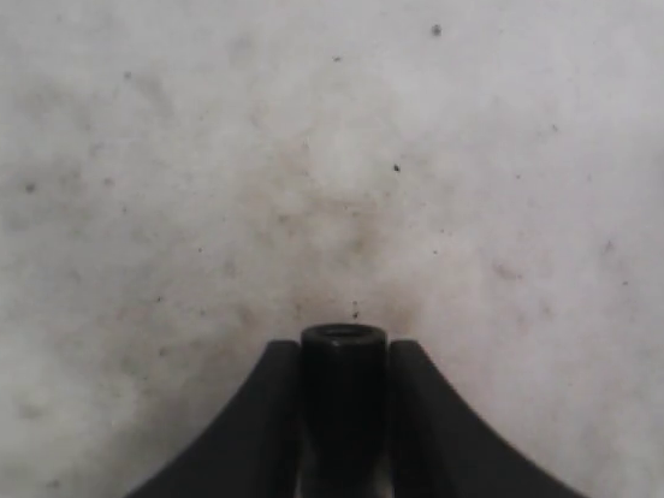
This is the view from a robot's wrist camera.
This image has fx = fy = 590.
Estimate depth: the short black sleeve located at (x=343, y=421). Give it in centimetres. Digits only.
11.2

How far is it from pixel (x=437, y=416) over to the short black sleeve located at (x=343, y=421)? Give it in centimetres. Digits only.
2.8

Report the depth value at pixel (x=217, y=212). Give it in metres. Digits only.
0.144

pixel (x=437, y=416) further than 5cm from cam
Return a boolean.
true

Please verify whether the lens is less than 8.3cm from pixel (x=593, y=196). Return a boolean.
false

